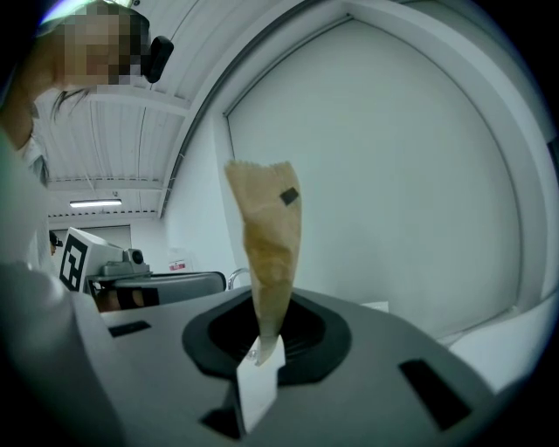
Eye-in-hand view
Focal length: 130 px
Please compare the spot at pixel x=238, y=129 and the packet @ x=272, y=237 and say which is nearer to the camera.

packet @ x=272, y=237

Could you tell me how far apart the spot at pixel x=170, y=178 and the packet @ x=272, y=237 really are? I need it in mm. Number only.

3164

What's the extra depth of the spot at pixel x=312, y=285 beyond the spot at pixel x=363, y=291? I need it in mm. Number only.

165

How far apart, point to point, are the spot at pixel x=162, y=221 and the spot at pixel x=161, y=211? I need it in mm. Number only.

488

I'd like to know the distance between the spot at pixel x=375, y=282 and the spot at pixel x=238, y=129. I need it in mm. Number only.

1554

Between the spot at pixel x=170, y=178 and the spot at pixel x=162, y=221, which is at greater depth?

spot at pixel x=162, y=221

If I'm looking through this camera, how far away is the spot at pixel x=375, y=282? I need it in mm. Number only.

475

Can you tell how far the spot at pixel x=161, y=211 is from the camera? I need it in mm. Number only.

3435

